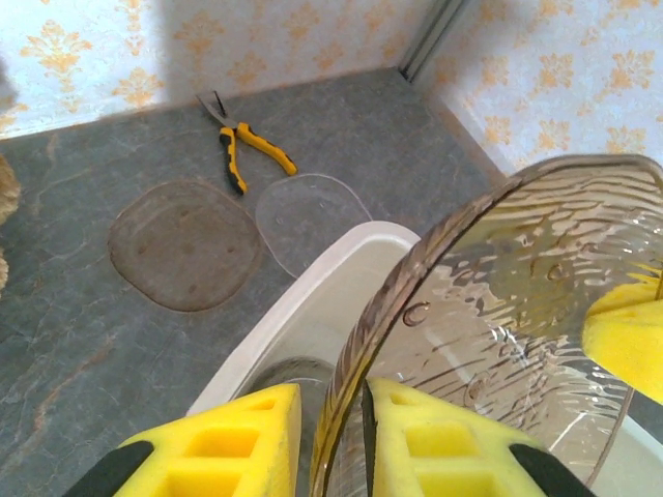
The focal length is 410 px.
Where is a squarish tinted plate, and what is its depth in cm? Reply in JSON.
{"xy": [188, 246], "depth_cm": 43.6}
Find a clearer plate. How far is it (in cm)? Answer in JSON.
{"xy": [311, 212], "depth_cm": 51.3}
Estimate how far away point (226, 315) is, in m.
0.417
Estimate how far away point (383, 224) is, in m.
0.310
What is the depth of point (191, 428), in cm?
7.0
